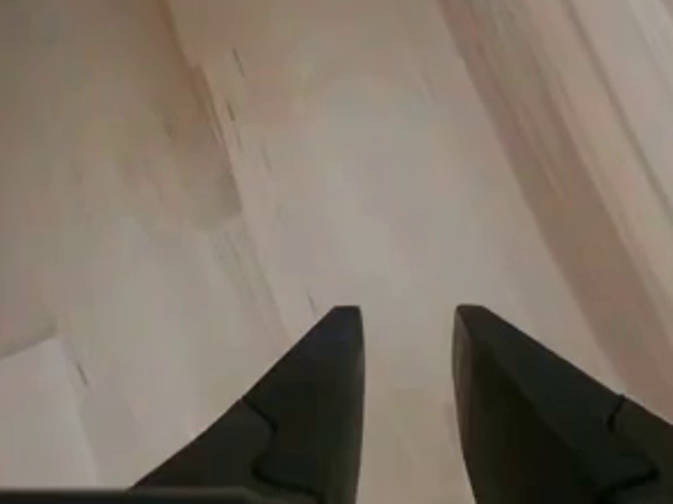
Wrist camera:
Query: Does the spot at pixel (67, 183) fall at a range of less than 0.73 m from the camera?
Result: yes
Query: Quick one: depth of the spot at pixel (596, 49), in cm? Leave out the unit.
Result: 30.7
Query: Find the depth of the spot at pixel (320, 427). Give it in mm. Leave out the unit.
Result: 70
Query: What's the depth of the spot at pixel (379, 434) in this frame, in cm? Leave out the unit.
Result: 29.5
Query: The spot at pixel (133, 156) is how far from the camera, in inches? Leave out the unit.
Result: 12.8
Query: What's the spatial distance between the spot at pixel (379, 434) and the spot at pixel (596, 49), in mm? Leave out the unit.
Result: 184
